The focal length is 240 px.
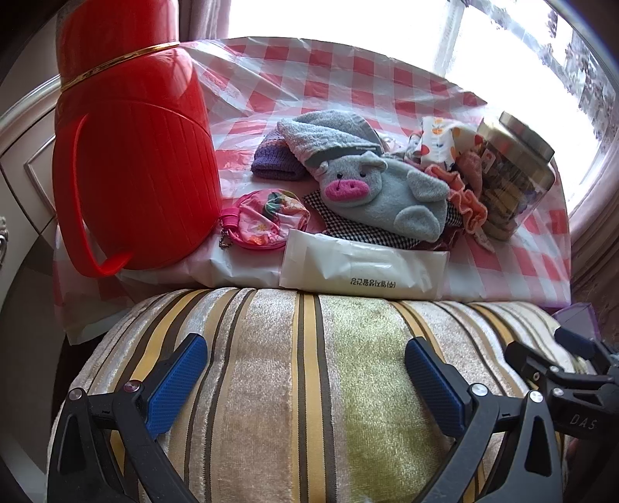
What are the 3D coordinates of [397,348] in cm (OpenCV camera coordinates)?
(5.0, 4.4, 11.6)

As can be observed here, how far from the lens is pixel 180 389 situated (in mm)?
78

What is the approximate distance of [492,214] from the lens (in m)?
0.24

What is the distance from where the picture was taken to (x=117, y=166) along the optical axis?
0.10 m

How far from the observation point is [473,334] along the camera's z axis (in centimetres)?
12.8

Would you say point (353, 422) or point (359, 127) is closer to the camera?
point (353, 422)

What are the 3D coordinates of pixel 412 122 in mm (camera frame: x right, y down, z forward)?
(261, -352, 461)

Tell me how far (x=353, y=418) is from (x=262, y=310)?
82mm

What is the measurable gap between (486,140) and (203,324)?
1.176 feet

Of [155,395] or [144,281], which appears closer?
[155,395]

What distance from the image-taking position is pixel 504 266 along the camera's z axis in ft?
0.79

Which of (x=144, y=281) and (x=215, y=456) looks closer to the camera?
(x=215, y=456)

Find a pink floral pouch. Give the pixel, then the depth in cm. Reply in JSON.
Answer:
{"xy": [267, 221], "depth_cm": 20.0}

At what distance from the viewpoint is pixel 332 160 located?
22.3 centimetres

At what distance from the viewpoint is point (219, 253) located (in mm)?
199

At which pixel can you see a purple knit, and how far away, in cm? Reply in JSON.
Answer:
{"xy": [273, 165], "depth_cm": 25.5}

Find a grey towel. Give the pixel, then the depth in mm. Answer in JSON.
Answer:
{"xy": [325, 134], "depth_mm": 229}

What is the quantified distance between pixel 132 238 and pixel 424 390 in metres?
0.20

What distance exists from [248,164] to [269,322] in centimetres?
22.9

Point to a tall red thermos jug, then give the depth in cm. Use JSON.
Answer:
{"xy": [132, 155], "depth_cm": 10.3}

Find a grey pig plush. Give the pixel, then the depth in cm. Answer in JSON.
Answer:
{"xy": [383, 194], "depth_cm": 20.2}

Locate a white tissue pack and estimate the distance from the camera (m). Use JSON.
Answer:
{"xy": [364, 267], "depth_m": 0.178}

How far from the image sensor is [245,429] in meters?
0.08
